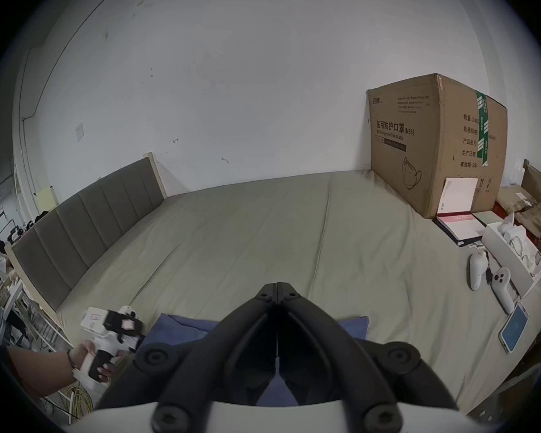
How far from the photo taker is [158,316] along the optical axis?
333 millimetres

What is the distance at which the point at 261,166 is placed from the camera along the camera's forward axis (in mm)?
1071

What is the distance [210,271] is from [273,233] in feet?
0.75

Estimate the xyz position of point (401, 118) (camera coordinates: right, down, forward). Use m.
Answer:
(0.535, -0.400, 0.511)

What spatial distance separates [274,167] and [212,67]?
759 mm

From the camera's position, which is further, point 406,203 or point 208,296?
point 406,203

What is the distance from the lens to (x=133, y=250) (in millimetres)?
617

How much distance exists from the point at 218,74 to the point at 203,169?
2.077ft

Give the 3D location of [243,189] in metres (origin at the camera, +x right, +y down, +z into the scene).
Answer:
(-0.153, -0.154, 0.987)

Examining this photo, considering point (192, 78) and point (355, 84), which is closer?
point (355, 84)

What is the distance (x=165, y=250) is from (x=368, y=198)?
833 mm

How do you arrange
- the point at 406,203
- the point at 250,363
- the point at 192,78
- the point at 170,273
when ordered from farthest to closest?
the point at 192,78 → the point at 406,203 → the point at 170,273 → the point at 250,363

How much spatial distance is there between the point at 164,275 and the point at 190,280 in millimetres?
111

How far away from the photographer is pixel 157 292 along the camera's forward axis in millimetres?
406

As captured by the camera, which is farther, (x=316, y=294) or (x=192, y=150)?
(x=192, y=150)

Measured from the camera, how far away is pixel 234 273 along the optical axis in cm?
43.8

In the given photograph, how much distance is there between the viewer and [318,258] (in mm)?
430

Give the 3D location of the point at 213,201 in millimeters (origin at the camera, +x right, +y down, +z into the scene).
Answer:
(-312, -83, 927)

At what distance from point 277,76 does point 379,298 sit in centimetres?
108.5

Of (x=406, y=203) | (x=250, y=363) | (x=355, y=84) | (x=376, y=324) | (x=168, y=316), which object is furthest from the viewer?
(x=355, y=84)

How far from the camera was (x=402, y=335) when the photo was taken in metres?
0.21

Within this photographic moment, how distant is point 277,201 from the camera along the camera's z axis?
0.77 metres

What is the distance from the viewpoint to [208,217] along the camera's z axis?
0.75 metres
